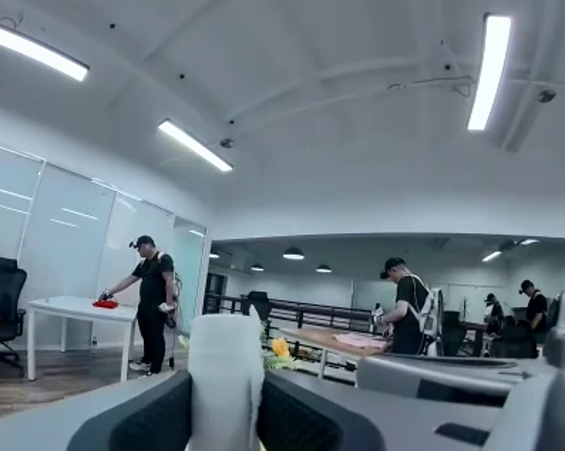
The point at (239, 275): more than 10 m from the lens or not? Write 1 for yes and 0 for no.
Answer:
0
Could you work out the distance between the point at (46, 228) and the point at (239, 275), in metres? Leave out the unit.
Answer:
4.7
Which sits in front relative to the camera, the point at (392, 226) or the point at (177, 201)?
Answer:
point at (392, 226)
